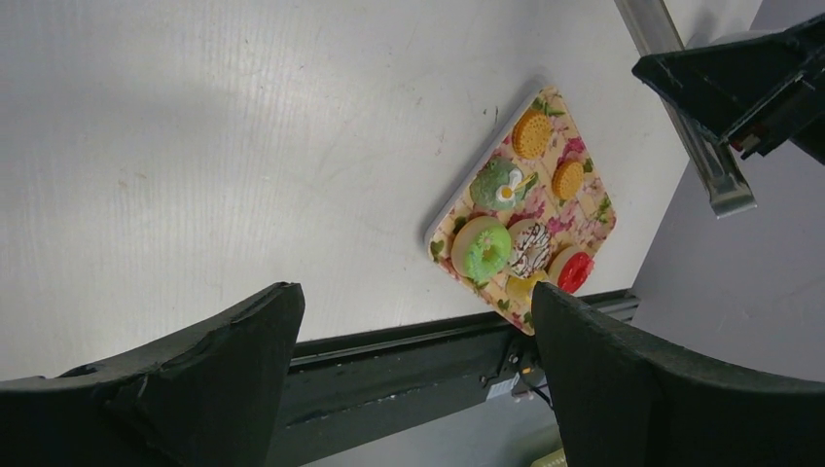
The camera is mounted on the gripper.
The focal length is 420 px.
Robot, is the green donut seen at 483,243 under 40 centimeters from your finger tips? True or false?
True

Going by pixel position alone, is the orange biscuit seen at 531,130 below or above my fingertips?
Above

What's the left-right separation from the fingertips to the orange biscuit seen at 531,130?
11.5 centimeters to the right

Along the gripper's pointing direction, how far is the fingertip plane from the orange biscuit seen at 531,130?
27.7 centimeters

